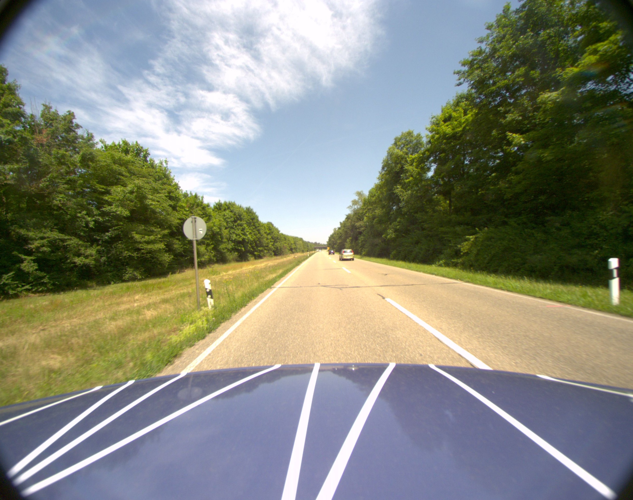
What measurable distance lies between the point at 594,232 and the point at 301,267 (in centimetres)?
1741

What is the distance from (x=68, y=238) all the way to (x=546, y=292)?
23.5m

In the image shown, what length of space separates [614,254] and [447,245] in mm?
10550

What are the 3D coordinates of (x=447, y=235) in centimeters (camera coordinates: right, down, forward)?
(1086, -138, 1868)

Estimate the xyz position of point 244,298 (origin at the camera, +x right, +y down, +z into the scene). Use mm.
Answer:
(-2275, 1414, 6852)

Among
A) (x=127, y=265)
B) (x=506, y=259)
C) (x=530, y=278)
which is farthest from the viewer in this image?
(x=127, y=265)

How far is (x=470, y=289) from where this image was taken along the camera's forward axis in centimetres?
843

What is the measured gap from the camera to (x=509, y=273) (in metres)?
11.3

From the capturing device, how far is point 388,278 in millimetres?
12001

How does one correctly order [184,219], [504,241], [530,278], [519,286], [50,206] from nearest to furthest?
[519,286], [530,278], [504,241], [50,206], [184,219]

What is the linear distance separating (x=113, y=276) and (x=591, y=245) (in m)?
29.5

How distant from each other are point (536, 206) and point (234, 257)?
146 ft

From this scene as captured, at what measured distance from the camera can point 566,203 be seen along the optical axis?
11.1 metres

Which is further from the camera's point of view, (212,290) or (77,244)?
(77,244)

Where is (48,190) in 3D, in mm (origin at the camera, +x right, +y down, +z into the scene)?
(-17157, -3932, 14152)

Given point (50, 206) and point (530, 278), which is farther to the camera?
point (50, 206)

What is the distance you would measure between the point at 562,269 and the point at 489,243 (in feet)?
14.0

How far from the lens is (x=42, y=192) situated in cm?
1463

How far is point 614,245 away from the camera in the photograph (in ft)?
25.5

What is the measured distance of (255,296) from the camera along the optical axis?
25.5 ft

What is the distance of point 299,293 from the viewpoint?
8.57 m

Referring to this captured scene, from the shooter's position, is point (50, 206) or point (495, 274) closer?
point (495, 274)

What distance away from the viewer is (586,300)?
567cm
